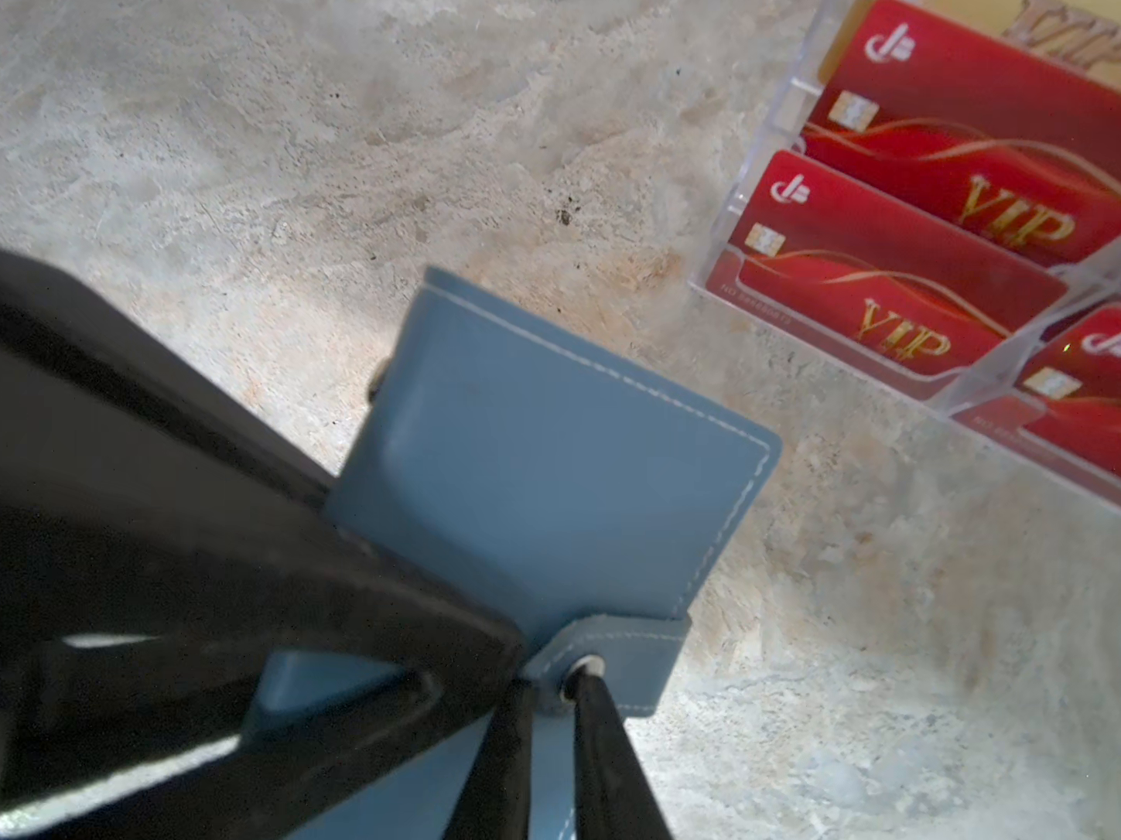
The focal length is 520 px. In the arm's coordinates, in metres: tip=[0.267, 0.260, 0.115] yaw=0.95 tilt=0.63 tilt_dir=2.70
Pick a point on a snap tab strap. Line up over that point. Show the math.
Snap tab strap: at (620, 659)
Spot straight below the gripper: (576, 598)
Offset right in the image ~ 0.015 m
Offset up in the image ~ 0.008 m, after correcting for the viewing angle (in raw pixels, the point is below the landing spot)
Image right, in the arm's axes = (cos(yaw), sin(yaw)) = (cos(0.95), sin(0.95)) = (0.582, 0.813)
Image up, in the arm's axes = (-sin(yaw), cos(yaw)) = (-0.813, 0.582)
Move = offset right * image right + offset up * image up = 0.015 * (0.582, 0.813) + 0.008 * (-0.813, 0.582) = (0.002, 0.017) m
New position = tip + move = (0.267, 0.260) + (0.002, 0.017) = (0.269, 0.277) m
Distance to move = sqrt(0.002**2 + 0.017**2) = 0.017 m
Lined up before moving (within 0.02 m)? 0.017 < 0.02, so yes
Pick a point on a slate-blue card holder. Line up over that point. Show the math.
Slate-blue card holder: at (553, 458)
Spot straight below the gripper: (576, 598)
Offset right in the image ~ 0.005 m, after correcting for the viewing angle (in raw pixels, the point is left of the landing spot)
Offset up in the image ~ 0.041 m
Image right, in the arm's axes = (cos(yaw), sin(yaw)) = (cos(0.95), sin(0.95)) = (0.582, 0.813)
Image up, in the arm's axes = (-sin(yaw), cos(yaw)) = (-0.813, 0.582)
Move = offset right * image right + offset up * image up = 0.005 * (0.582, 0.813) + 0.041 * (-0.813, 0.582) = (-0.030, 0.028) m
New position = tip + move = (0.267, 0.260) + (-0.030, 0.028) = (0.237, 0.288) m
Distance to move = sqrt((-0.030)**2 + 0.028**2) = 0.041 m
Lined up before moving (within 0.02 m)? 0.041 >= 0.02, so no
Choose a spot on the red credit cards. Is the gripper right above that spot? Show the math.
Red credit cards: at (882, 289)
Spot straight below the gripper: (576, 598)
Offset right in the image ~ 0.101 m
Offset up in the image ~ 0.096 m
Image right, in the arm's axes = (cos(yaw), sin(yaw)) = (cos(0.95), sin(0.95)) = (0.582, 0.813)
Image up, in the arm's axes = (-sin(yaw), cos(yaw)) = (-0.813, 0.582)
Move = offset right * image right + offset up * image up = 0.101 * (0.582, 0.813) + 0.096 * (-0.813, 0.582) = (-0.019, 0.138) m
New position = tip + move = (0.267, 0.260) + (-0.019, 0.138) = (0.248, 0.398) m
Distance to move = sqrt((-0.019)**2 + 0.138**2) = 0.139 m
Lined up (within 0.02 m)? 0.139 >= 0.02, so no
